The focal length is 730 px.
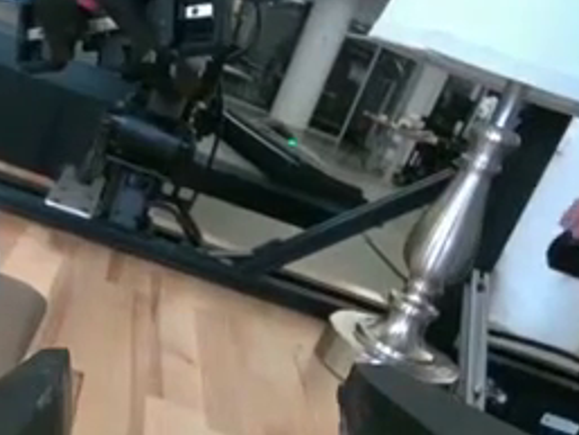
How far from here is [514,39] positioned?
1.706ft

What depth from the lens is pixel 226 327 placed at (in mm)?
507

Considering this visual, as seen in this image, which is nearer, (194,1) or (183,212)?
(194,1)

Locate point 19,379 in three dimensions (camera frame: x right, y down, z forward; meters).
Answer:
(-0.034, 0.020, 0.087)

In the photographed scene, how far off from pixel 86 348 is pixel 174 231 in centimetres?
23.5

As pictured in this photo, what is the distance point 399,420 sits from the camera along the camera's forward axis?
8.9 centimetres

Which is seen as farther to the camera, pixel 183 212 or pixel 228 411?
pixel 183 212

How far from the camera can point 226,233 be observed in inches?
26.58

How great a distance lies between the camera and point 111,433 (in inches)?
13.60

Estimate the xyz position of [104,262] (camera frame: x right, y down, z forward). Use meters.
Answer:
(-0.135, 0.033, 0.517)

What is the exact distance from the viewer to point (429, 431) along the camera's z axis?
0.083m

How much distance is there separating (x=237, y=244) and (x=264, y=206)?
0.361 feet

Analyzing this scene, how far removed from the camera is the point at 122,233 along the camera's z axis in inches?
22.40

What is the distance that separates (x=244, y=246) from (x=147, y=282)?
16.1cm

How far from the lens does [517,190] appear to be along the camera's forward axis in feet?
2.280

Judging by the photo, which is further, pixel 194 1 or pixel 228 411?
pixel 194 1

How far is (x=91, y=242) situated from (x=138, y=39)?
18.3cm
